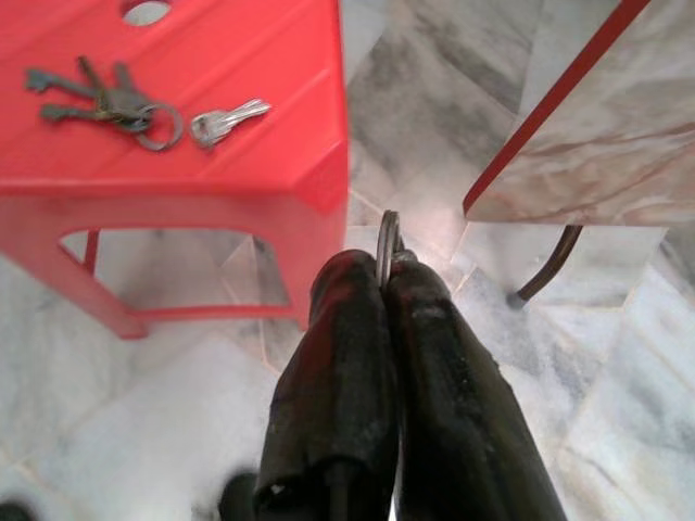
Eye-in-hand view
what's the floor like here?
It's a pale tiled floor with grey marble-like veining.
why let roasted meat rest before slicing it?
Resting helps the meat hold onto its juices when it's cut.
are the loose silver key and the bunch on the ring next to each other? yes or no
Yes
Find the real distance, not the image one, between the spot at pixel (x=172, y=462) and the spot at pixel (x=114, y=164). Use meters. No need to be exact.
0.50m.
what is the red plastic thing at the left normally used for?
sitting on
